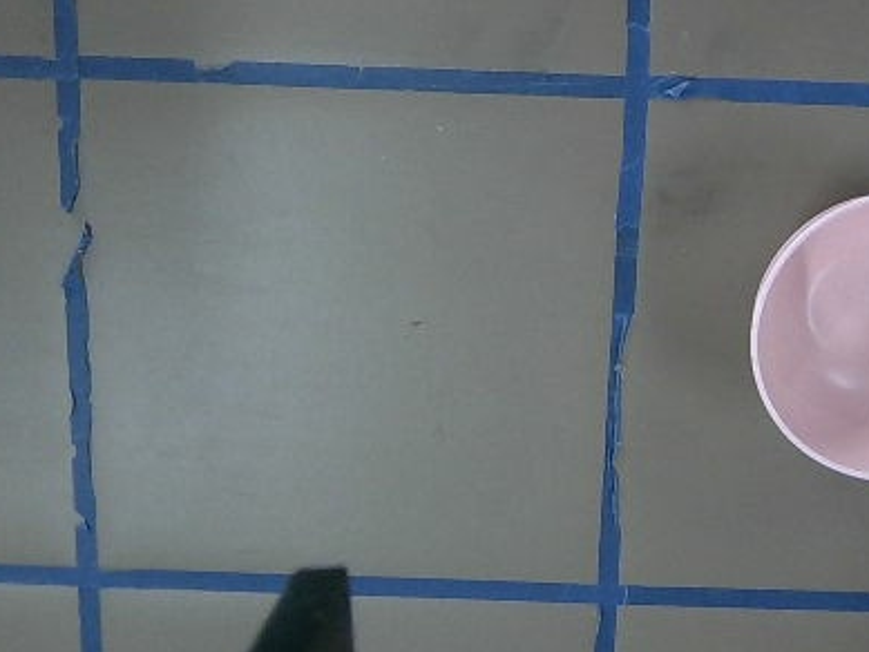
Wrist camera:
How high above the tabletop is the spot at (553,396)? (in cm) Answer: 0.0 centimeters
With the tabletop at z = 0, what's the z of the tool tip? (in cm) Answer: 30.2 centimeters
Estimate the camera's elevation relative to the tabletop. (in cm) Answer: 44.9 centimeters
